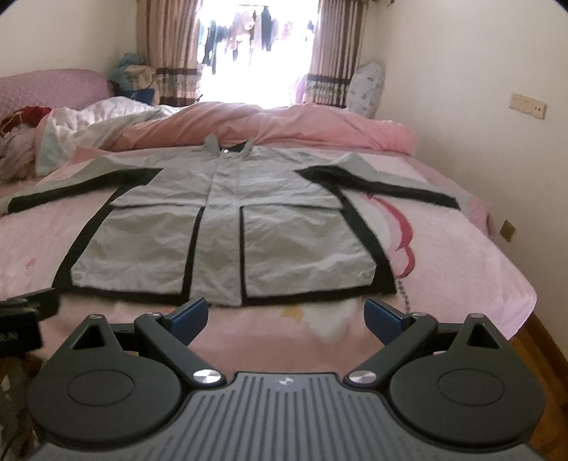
Input: Is the surface at (326,37) or the surface at (74,181) the nearer one?
Output: Pretty sure it's the surface at (74,181).
Input: What's the z-distance of the surface at (308,187) from the camera? (Unit: centimeters)
Output: It's roughly 59.5 cm from the lens.
Input: How far away does the surface at (250,120) sit from the point where this was shot? (Unit: centimeters)
Output: 100.7 cm.
Input: camera to the surface at (179,40) distance pls
(Unit: centimeters)
Output: Around 182.7 cm.
Input: I want the depth gap: how far behind the surface at (212,399) is the surface at (485,138)? (Unit: centimeters)
Output: The surface at (485,138) is 103.6 cm farther back.
